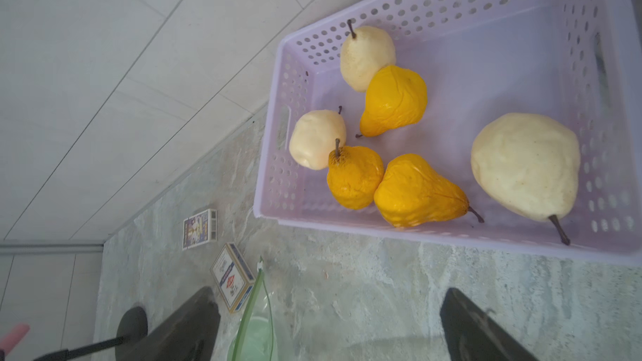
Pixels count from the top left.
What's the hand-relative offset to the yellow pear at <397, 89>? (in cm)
right: 7 centimeters / up: 4 centimeters / forward: 20 centimeters
